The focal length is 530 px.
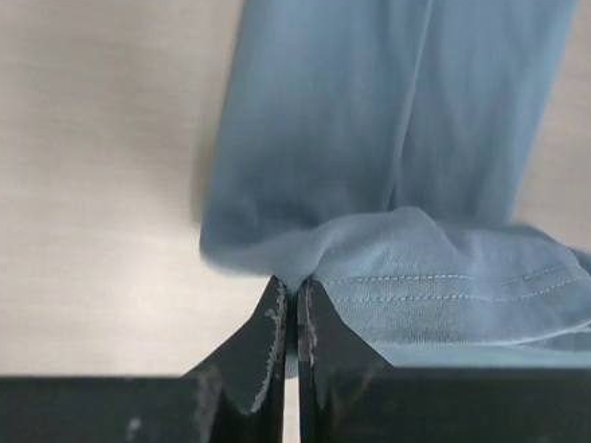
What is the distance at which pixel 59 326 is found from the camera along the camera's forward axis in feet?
0.976

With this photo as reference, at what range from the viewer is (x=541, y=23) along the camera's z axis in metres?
0.342

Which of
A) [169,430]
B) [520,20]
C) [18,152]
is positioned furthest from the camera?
[520,20]

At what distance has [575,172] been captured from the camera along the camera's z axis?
376mm

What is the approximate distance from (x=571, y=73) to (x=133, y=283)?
0.320 metres

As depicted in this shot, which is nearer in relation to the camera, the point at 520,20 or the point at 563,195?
the point at 520,20

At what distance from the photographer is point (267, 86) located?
0.301 m

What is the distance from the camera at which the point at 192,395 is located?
3.3 centimetres

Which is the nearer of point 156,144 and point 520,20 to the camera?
point 156,144

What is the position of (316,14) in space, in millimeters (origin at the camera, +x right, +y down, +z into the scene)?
(12, -118, 300)

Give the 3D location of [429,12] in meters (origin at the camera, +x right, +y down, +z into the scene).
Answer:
(0.081, -0.127, 0.317)

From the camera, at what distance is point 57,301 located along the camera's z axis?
0.294 metres

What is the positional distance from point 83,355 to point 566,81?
1.174 ft

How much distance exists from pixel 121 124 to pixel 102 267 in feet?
0.264

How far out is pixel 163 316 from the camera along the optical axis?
31.3 cm

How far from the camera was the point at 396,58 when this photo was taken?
318 millimetres

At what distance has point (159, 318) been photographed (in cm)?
31.2

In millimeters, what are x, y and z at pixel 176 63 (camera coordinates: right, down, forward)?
(-64, -85, 286)

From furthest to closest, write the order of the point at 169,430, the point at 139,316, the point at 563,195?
the point at 563,195
the point at 139,316
the point at 169,430

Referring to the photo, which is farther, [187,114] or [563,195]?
[563,195]

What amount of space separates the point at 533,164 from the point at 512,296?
21.4 cm

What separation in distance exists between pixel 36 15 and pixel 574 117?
13.46 inches

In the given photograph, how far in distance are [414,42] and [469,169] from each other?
0.300 ft
